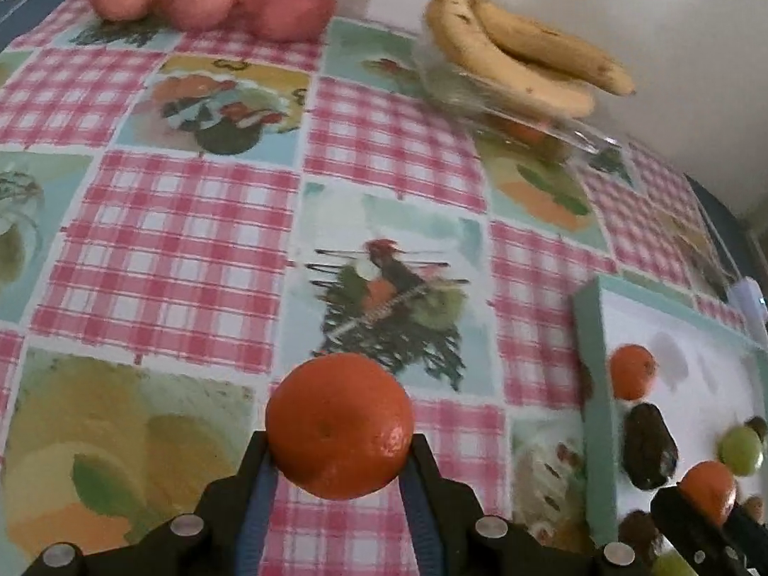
(1) What is the direct line distance between the tray at (697,398) and the orange at (339,417)? I need it in mm. Number only.
Solution: 334
(2) Looking at the orange at (339,417), how wide is it? I need it in mm. Number only.
Solution: 36
(3) Given the tray at (697,398) and the orange at (339,417), return the one closer to the camera.
Solution: orange
